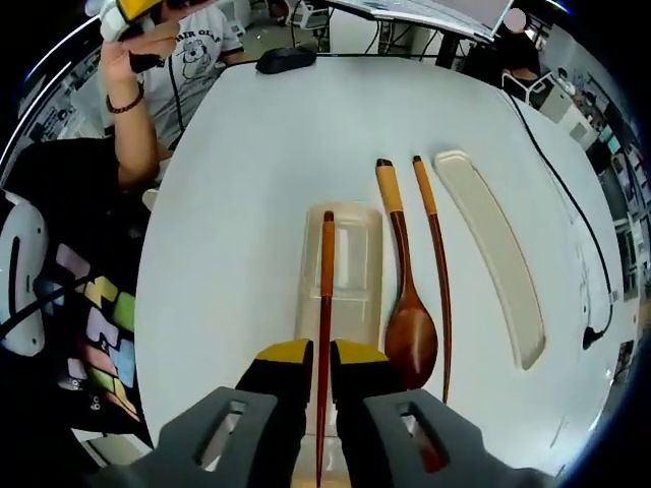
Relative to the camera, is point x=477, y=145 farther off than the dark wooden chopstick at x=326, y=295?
Yes.

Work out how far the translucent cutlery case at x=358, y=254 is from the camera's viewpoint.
Approximately 155 mm.

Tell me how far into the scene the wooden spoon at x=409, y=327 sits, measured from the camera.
Approximately 127 mm.

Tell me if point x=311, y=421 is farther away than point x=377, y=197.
No.

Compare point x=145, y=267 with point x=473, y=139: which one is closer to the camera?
Point x=145, y=267.

